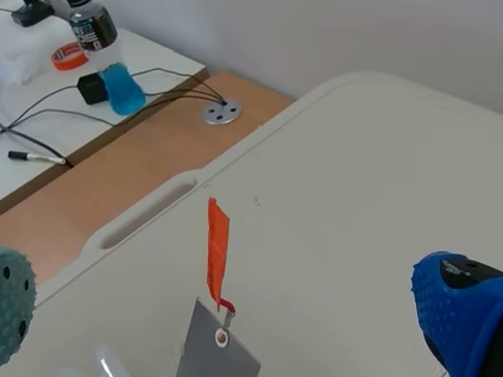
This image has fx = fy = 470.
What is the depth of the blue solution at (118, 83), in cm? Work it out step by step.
Actual size ≈ 9.2 cm
Edges: (110, 66), (134, 112)
Size in pixels = sqrt((134 - 110)^2 + (112 - 66)^2) = 52 px
Depth = focal length * actual size / size in pixels = 470 * 9.2 / 52 = 83.2 cm
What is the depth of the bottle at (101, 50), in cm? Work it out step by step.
Actual size ≈ 6.0 cm
Edges: (88, 57), (118, 42)
Size in pixels = sqrt((118 - 88)^2 + (57 - 42)^2) = 34 px
Depth = focal length * actual size / size in pixels = 470 * 6.0 / 34 = 82.9 cm
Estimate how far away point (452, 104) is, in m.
0.417
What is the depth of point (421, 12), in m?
0.543
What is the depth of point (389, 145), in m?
0.400
